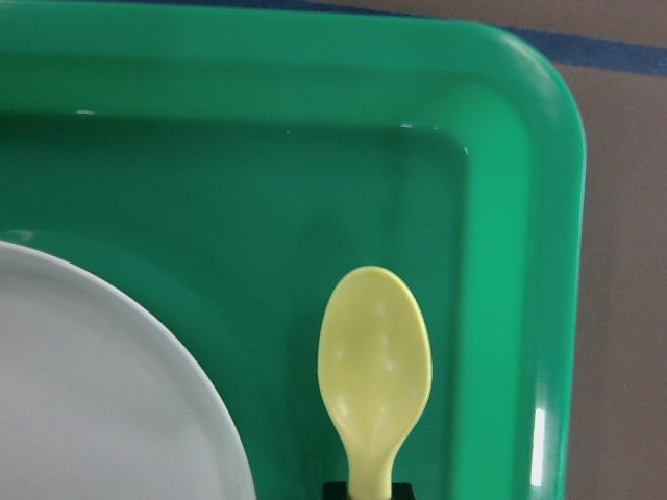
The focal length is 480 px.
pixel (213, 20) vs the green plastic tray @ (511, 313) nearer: Pixel (213, 20).
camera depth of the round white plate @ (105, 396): 16 cm.
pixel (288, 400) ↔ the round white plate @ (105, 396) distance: 6 cm.
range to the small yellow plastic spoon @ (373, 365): 15 cm.
